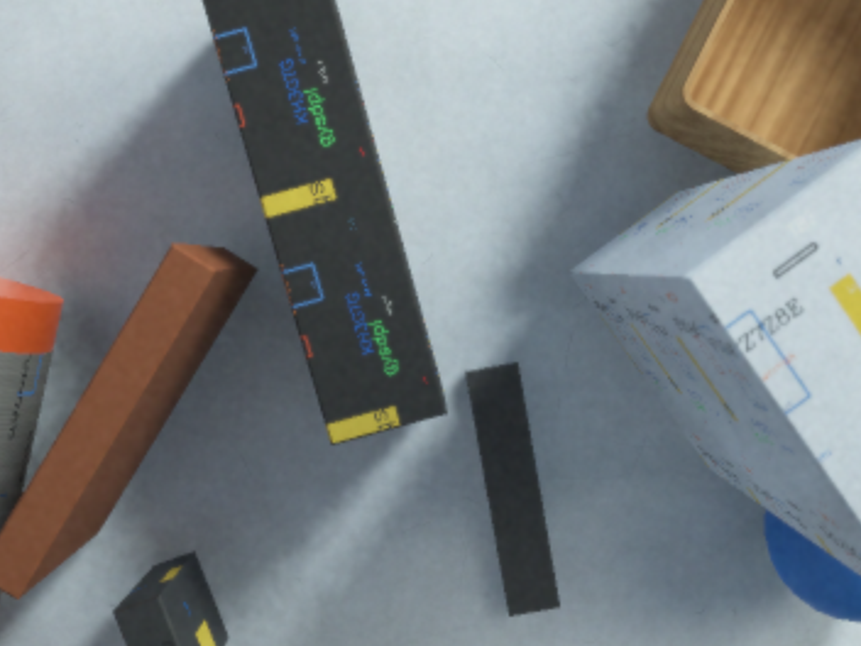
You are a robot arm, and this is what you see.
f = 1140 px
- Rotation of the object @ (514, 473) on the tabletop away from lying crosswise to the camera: 80°
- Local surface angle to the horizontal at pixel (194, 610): 90°
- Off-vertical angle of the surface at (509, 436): 90°
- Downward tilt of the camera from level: 87°
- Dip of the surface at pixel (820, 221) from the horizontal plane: 0°
